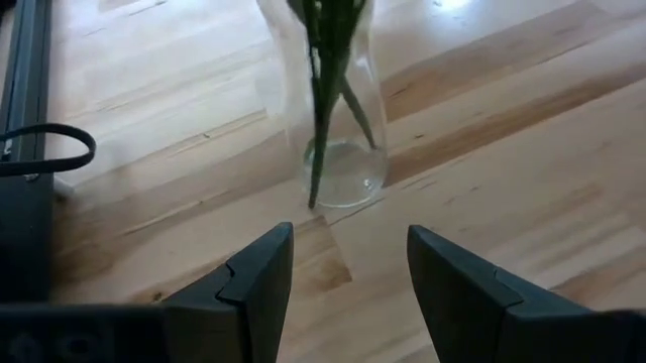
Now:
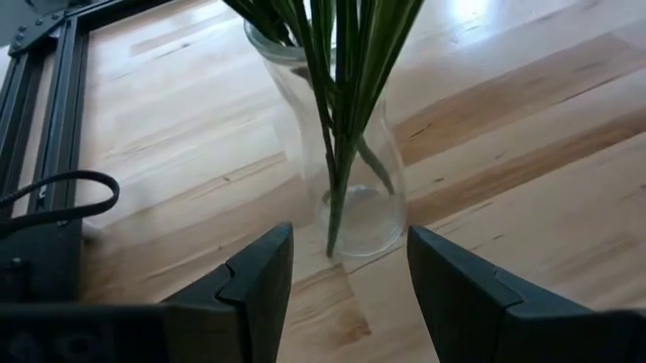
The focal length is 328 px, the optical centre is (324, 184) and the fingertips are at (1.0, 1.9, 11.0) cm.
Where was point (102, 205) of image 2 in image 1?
[76, 160]
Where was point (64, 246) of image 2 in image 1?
[33, 201]
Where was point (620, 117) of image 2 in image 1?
[593, 77]
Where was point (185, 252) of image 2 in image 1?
[162, 208]
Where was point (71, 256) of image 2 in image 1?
[42, 211]
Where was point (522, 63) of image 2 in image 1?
[503, 26]
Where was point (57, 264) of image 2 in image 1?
[26, 219]
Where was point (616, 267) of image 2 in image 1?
[583, 214]
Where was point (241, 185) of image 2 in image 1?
[221, 142]
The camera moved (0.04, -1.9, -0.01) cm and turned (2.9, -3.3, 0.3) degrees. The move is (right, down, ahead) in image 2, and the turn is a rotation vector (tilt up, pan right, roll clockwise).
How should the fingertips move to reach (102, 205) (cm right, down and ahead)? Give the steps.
Match in image 1: (76, 160)
Lens distortion: small
With the camera's turn undone = (76, 160) rotated by (-2.9, 3.3, -0.3) degrees = (105, 178)
Parallax in y = 178 - 205 = -27 px
Pixels from centre = 178 - 184 = -6 px
Depth = (focal length * move down - pixels from centre * move ahead) / parallax = (328 * (-1.9) - (-6) * (-0.01)) / (-27) = (-623.2 - 0.06) / (-27) = -623.26 / (-27) = 23.1 cm
Right of the camera ~ -15.9 cm
Down from the camera ~ 1.5 cm
Offset = (right, down, depth) - fingertips = (-15.9, 1.5, 23.1) - (1.0, 1.9, 11.0) = (-16.9, -0.4, 12.1) cm
Would closing now pinch that exact spot? no
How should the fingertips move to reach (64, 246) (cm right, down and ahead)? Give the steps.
Match in image 1: (33, 201)
Lens distortion: small
With the camera's turn undone = (33, 201) rotated by (-2.9, 3.3, -0.3) degrees = (64, 218)
Parallax in y = 218 - 246 = -28 px
Pixels from centre = 218 - 184 = 34 px
Depth = (focal length * move down - pixels from centre * move ahead) / parallax = (328 * (-1.9) - 34 * (-0.01)) / (-28) = (-623.2 - (-0.34)) / (-28) = -622.86 / (-28) = 22.2 cm
Right of the camera ~ -17.9 cm
Down from the camera ~ 4.3 cm
Offset = (right, down, depth) - fingertips = (-17.9, 4.3, 22.2) - (1.0, 1.9, 11.0) = (-18.9, 2.4, 11.2) cm
Would closing now pinch that exact spot? no
